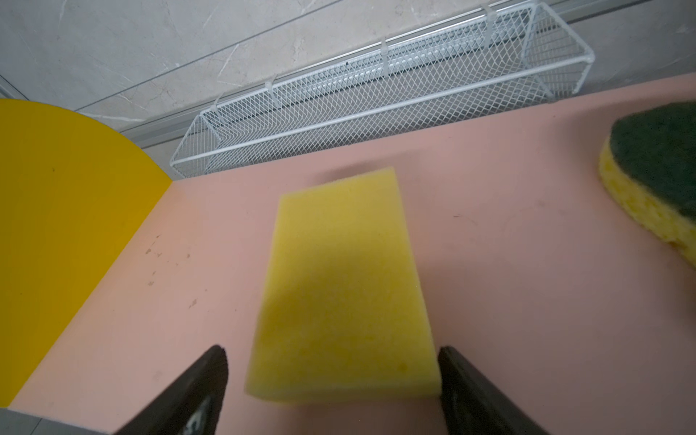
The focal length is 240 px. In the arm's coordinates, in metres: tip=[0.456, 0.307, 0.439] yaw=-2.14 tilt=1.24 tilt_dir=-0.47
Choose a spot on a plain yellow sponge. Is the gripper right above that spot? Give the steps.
Plain yellow sponge: at (339, 286)
Spot straight below the gripper: (336, 356)
Offset right in the picture ~ 0.005 m
Offset up in the picture ~ 0.020 m
Picture right, in the arm's axes = (cos(yaw), sin(yaw)) = (cos(-2.14), sin(-2.14)) = (-0.539, -0.842)
Picture up, in the arm's axes = (-sin(yaw), cos(yaw)) = (0.842, -0.539)
Move = offset right * picture right + offset up * picture up = 0.005 * (-0.539, -0.842) + 0.020 * (0.842, -0.539) = (0.014, -0.015) m
Goal = tip + move = (0.456, 0.307) + (0.014, -0.015) = (0.470, 0.292) m
Length of the move = sqrt(0.014**2 + (-0.015)**2) = 0.021 m
Lined up (within 0.02 m)? 0.021 >= 0.02, so no
